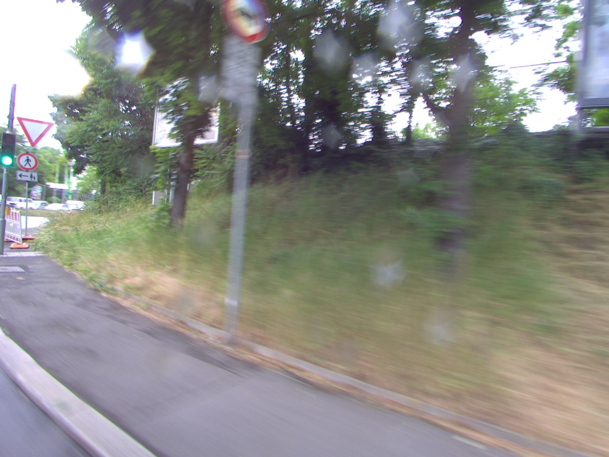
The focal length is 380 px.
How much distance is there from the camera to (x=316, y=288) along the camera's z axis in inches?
175

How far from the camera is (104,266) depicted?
25.3 ft

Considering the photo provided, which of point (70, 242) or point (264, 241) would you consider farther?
point (70, 242)

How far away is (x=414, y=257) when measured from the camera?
5139 mm

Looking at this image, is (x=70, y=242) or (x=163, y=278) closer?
(x=163, y=278)

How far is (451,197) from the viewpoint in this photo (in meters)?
4.60

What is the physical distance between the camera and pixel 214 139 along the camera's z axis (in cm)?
1485

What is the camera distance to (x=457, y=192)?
4561 millimetres

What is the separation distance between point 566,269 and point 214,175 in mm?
10668

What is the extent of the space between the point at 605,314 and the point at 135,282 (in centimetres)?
672

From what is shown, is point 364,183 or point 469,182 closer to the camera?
point 469,182

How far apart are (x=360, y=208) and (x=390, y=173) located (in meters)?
1.90

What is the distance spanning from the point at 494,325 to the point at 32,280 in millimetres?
7677

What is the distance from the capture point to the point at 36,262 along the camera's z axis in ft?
29.3

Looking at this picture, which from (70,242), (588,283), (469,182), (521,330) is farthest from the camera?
(70,242)

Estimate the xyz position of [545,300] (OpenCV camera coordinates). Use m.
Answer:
(2.64, 0.76, 4.00)

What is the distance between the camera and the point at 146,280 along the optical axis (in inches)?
252

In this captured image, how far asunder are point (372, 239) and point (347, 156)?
498 centimetres

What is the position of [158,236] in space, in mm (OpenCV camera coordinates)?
(-2819, 148, 7391)

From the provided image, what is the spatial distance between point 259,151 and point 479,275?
8701 millimetres

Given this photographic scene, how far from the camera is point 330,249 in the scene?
6.80 m

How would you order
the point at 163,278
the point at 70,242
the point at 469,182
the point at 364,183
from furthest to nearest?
the point at 70,242, the point at 364,183, the point at 163,278, the point at 469,182

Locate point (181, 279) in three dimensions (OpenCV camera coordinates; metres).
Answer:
(-2.07, 0.83, 6.40)
